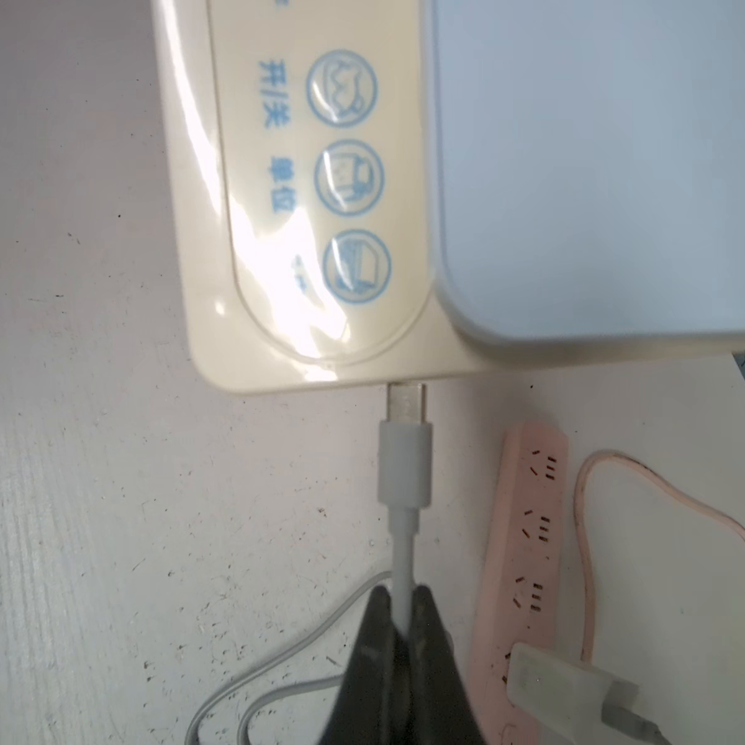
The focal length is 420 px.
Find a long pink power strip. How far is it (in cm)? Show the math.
Pixel: (520, 578)
Opposite edges: (482, 578), (557, 590)
Size in pixels = √((557 − 482)² + (590 − 578)²) = 76 px
Real size ≈ 5.1 cm
Distance from the camera = focal length × real size ÷ size in pixels = 420 × 5.1 ÷ 76 = 28.2 cm
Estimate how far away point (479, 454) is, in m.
0.33
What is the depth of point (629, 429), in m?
0.39
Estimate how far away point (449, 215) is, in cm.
7.7
